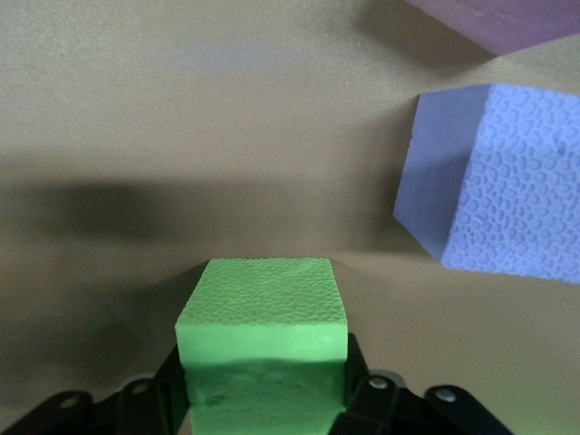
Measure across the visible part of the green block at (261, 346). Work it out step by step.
True span ≈ 5.9 cm
Edges: (178, 346), (346, 346)
Span in pixels = 346 − 178 = 168 px
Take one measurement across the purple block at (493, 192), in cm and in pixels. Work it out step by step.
True span ≈ 5.7 cm
Edges: (484, 271), (506, 84)
Span in pixels = √((506 − 484)² + (271 − 84)²) = 188 px
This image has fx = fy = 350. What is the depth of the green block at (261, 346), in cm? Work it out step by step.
Distance from the camera = focal length × true span ÷ span in pixels = 350 × 5.9 ÷ 168 = 12.3 cm
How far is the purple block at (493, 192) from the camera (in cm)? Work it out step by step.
Distance from the camera = focal length × true span ÷ span in pixels = 350 × 5.7 ÷ 188 = 10.6 cm
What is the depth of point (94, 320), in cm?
18.3
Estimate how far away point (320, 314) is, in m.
0.126
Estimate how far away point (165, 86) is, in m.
0.152
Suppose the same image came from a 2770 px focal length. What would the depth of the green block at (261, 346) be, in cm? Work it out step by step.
Distance from the camera = focal length × true span ÷ span in pixels = 2770 × 5.9 ÷ 168 = 97.3 cm
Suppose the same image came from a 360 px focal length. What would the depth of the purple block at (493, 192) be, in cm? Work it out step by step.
Distance from the camera = focal length × true span ÷ span in pixels = 360 × 5.7 ÷ 188 = 10.9 cm
